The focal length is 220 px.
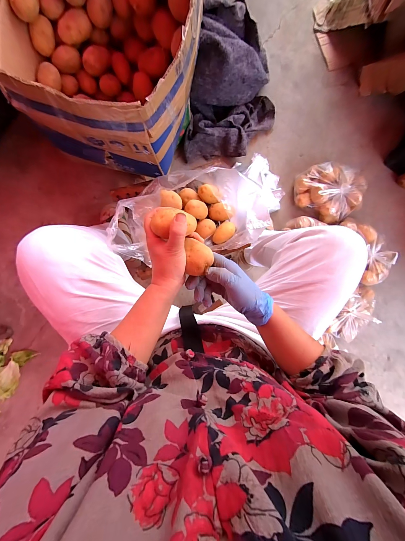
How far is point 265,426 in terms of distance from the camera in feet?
0.75

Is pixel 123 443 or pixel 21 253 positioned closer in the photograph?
pixel 123 443

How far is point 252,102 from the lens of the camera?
83.6 cm

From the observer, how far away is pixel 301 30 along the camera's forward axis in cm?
89.5

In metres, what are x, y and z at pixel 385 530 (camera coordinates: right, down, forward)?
(0.125, 0.177, 0.149)

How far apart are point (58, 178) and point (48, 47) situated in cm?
43.1

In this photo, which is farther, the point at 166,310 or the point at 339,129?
the point at 339,129

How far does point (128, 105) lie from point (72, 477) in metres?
0.48

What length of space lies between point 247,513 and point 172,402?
13.2cm

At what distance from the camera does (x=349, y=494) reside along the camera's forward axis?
16.9cm

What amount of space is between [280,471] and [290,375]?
0.18 m

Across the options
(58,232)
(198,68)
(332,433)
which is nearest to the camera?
(332,433)

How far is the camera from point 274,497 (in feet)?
0.59

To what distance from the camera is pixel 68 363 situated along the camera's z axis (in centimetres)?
28.8

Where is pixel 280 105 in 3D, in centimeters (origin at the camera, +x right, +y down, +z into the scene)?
(31.7, -66.9, 88.6)

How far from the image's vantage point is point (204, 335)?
1.282 ft

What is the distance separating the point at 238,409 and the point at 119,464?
13.3cm

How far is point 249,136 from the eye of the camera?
0.87 meters

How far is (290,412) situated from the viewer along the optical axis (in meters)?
0.23

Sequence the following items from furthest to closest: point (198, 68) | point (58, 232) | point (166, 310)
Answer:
point (198, 68) > point (58, 232) > point (166, 310)

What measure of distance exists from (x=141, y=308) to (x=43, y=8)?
0.65 m

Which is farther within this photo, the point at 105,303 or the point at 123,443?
the point at 105,303

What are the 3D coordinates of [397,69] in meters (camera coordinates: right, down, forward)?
(0.679, -0.697, 0.758)
